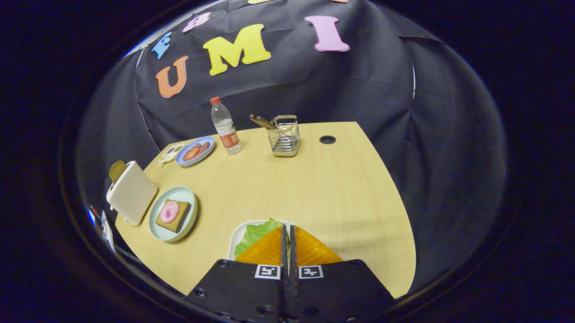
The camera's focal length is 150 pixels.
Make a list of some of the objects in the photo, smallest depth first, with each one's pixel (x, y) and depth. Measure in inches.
white plate: [236, 237], 9.1 in
metal wire basket: [284, 140], 15.6 in
clear plastic bottle: [223, 124], 16.1 in

